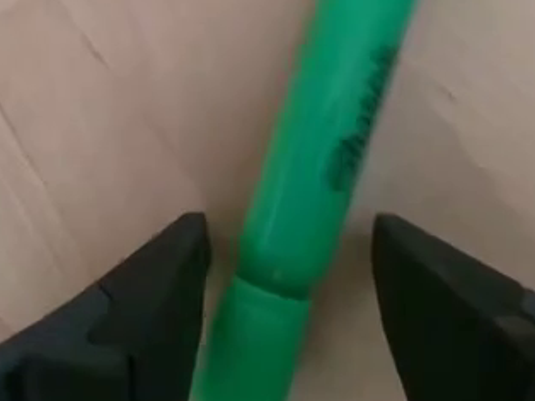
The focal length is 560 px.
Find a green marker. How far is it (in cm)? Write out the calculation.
Pixel: (292, 273)
Opposite edges: (278, 126), (364, 153)
Span in pixels = sqrt((364 - 278)**2 + (153 - 126)**2) = 90 px
Actual span ~ 1.5 cm
Distance from the camera = focal length * actual span / span in pixels = 560 * 1.5 / 90 = 9.3 cm
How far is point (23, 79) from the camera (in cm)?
10.8
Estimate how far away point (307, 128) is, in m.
0.090
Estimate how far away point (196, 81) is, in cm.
10.9
